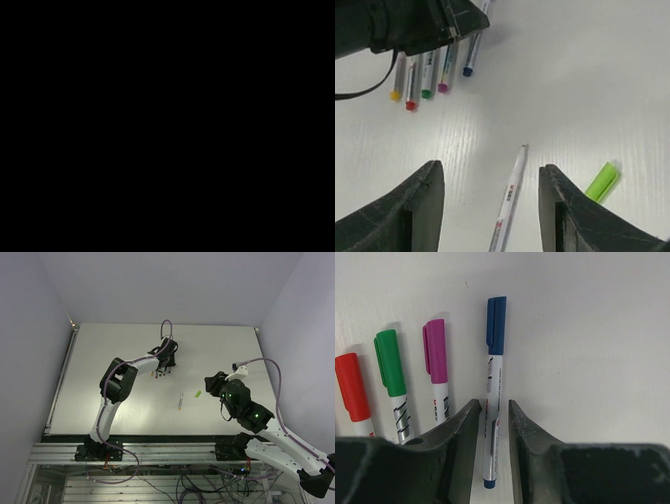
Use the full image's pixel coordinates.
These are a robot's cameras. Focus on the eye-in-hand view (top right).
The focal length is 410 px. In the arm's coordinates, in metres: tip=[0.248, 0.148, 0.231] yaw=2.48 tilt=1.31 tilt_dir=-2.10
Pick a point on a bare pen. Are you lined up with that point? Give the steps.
Bare pen: pixel (506, 214)
Where the gripper would land if lowered straight down: (619, 239)
Offset right in the image ≈ -0.096 m
Offset up in the image ≈ 0.026 m
Image right, in the arm's axes = (cos(yaw), sin(yaw)) = (cos(2.48), sin(2.48)) = (-0.789, 0.614)
Image up, in the arm's axes = (-sin(yaw), cos(yaw)) = (-0.614, -0.789)
Move = offset right × image right + offset up × image up = -0.096 × (-0.789, 0.614) + 0.026 × (-0.614, -0.789) = (0.060, -0.079) m
New position = tip + move = (0.248, 0.148) + (0.060, -0.079) = (0.308, 0.069) m
Length of the move = √(0.060² + (-0.079)²) = 0.099 m
Lined up (within 0.02 m)? 0.099 ≥ 0.02, so no
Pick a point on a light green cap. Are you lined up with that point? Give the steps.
Light green cap: pixel (603, 182)
Where the gripper would land if lowered straight down: (619, 239)
Offset right in the image ≈ -0.008 m
Offset up in the image ≈ 0.047 m
Image right, in the arm's axes = (cos(yaw), sin(yaw)) = (cos(2.48), sin(2.48)) = (-0.789, 0.614)
Image up, in the arm's axes = (-sin(yaw), cos(yaw)) = (-0.614, -0.789)
Move = offset right × image right + offset up × image up = -0.008 × (-0.789, 0.614) + 0.047 × (-0.614, -0.789) = (-0.023, -0.042) m
New position = tip + move = (0.248, 0.148) + (-0.023, -0.042) = (0.225, 0.106) m
Length of the move = √((-0.023)² + (-0.042)²) = 0.048 m
Lined up (within 0.02 m)? 0.048 ≥ 0.02, so no
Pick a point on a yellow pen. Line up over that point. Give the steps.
Yellow pen: pixel (395, 89)
Where the gripper would land if lowered straight down: (619, 239)
Offset right in the image ≈ -0.241 m
Offset up in the image ≈ 0.180 m
Image right, in the arm's axes = (cos(yaw), sin(yaw)) = (cos(2.48), sin(2.48)) = (-0.789, 0.614)
Image up, in the arm's axes = (-sin(yaw), cos(yaw)) = (-0.614, -0.789)
Move = offset right × image right + offset up × image up = -0.241 × (-0.789, 0.614) + 0.180 × (-0.614, -0.789) = (0.080, -0.290) m
New position = tip + move = (0.248, 0.148) + (0.080, -0.290) = (0.328, -0.142) m
Length of the move = √(0.080² + (-0.290)²) = 0.301 m
Lined up before moving (within 0.02 m)? 0.301 ≥ 0.02, so no
